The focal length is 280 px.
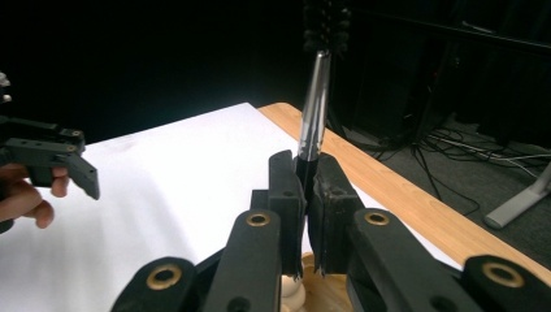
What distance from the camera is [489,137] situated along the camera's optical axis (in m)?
1.820

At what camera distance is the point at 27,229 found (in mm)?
356

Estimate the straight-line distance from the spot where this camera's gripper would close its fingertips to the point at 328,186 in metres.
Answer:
0.030

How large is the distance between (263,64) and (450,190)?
3.702 feet

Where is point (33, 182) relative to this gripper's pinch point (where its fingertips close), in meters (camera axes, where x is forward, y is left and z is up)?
(0.143, 0.229, -0.018)

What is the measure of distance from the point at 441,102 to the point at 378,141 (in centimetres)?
40.6

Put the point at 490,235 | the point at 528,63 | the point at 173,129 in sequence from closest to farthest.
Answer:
the point at 490,235 < the point at 173,129 < the point at 528,63

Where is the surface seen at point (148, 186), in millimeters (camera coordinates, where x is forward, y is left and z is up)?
(423, 189, -46)

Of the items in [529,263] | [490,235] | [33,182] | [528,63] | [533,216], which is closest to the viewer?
[33,182]

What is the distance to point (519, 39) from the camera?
2.674 feet

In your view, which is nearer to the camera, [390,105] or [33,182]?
[33,182]

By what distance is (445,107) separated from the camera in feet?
5.660

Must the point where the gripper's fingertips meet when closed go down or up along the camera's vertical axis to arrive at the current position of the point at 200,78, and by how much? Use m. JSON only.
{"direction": "up", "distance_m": 0.305}

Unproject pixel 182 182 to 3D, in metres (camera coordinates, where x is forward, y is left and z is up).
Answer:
(0.430, 0.141, -0.041)

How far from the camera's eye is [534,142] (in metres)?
1.665

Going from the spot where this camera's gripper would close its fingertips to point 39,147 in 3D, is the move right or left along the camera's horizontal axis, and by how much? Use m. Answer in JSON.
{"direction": "left", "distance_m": 0.202}

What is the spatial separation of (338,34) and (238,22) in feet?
3.800

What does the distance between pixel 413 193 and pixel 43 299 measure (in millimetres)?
488

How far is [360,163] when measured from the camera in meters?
0.504

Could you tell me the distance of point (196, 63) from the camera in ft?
3.441

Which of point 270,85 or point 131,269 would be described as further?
point 270,85

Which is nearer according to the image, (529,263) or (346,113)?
(529,263)

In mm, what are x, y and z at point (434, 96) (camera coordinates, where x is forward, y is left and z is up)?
(1471, -836, 309)

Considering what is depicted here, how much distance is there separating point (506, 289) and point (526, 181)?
1.956 meters

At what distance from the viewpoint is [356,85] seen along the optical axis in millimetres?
1579

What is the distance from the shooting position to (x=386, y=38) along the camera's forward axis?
139.1 cm

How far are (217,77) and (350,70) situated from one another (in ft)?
2.412
